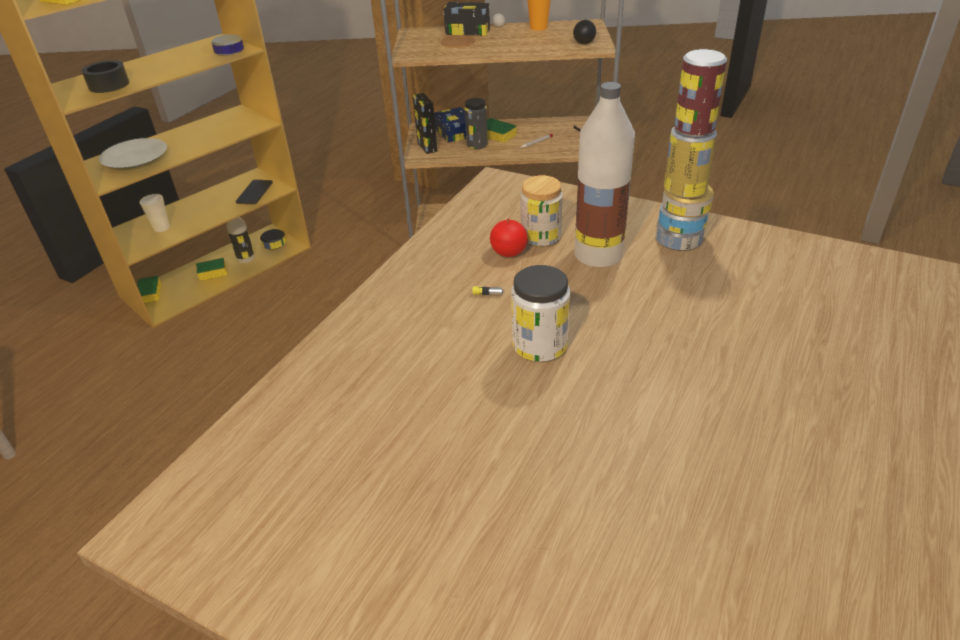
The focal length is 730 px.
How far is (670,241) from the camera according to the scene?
4.279 ft

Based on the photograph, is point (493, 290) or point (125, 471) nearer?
point (493, 290)

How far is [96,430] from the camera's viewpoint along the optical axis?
1881 mm

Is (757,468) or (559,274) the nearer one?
(757,468)

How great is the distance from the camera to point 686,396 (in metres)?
1.030

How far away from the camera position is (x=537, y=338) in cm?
106.4

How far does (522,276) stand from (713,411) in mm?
328

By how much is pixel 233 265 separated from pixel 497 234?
1.439 m

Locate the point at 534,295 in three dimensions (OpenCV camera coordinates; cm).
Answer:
(7.7, -3.4, 102.1)

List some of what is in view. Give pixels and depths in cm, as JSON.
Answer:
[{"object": "jar", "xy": [542, 210], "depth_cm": 128.8}]

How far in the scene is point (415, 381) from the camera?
107.8cm

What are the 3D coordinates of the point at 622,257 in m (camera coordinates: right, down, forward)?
(0.256, -0.112, 1.304)

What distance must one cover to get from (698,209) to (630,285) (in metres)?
0.180

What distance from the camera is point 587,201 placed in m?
1.215

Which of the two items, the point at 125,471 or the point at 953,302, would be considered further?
the point at 125,471

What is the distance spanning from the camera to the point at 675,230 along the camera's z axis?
128.6 centimetres

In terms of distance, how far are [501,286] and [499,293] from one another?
0.032m

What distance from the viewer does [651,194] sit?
2.695 m
